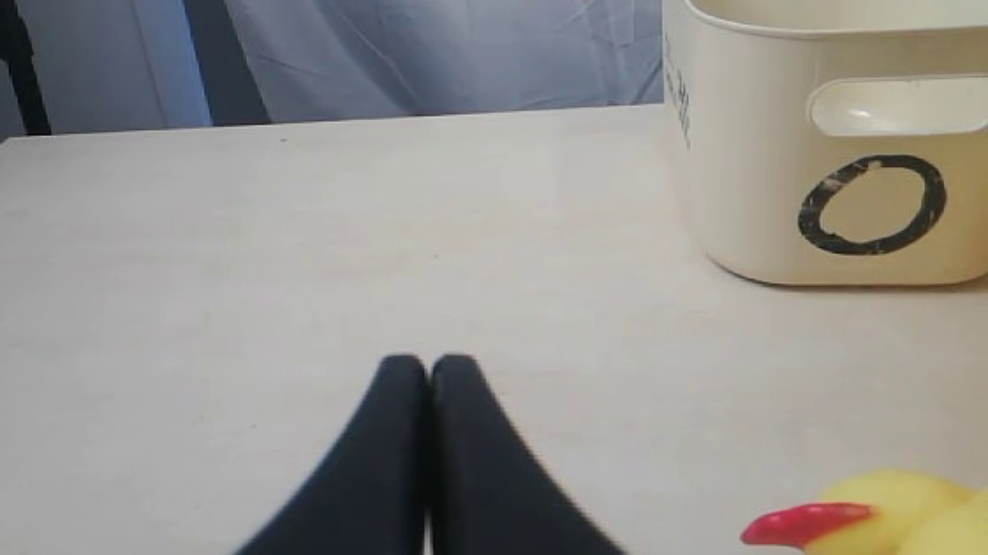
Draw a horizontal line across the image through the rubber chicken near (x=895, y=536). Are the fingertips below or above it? above
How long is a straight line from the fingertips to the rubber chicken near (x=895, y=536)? 8.5 inches
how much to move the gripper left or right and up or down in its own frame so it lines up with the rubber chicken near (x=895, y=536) right by 5.6 inches; down by 4.7 inches
